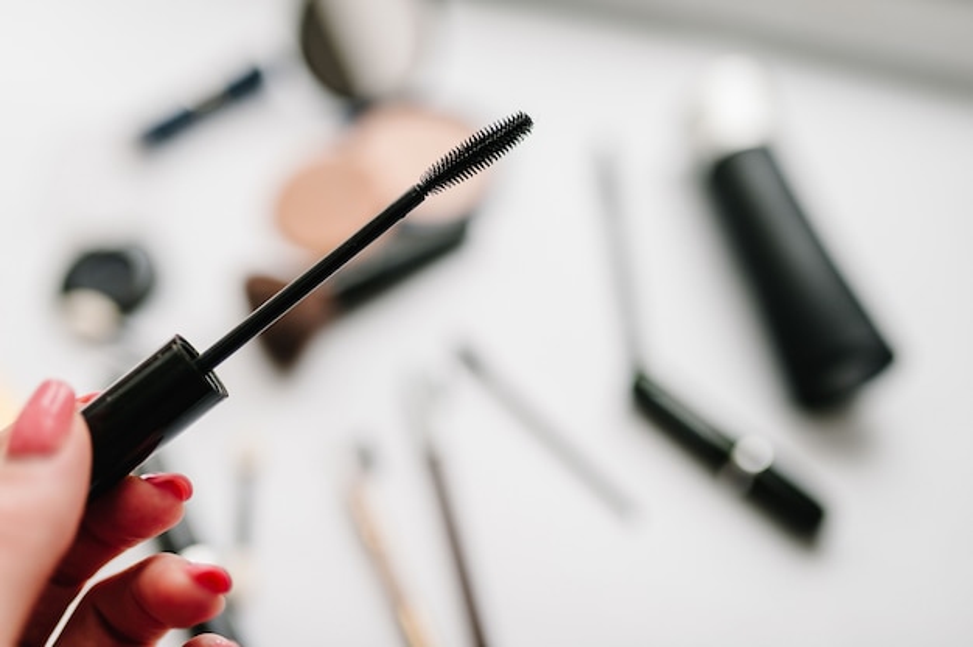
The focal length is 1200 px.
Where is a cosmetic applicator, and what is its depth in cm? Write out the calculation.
Location: (193, 370)
Edges: (94, 454), (523, 112)
Size in the image = sqrt((523 - 94)^2 + (454 - 112)^2) = 549 px
Physical size ≈ 9.2 cm
Depth = focal length * physical size / size in the image = 1200 * 9.2 / 549 = 20.1 cm
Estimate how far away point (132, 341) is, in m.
0.295
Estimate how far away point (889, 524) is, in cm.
27.6
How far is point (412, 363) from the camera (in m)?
0.295
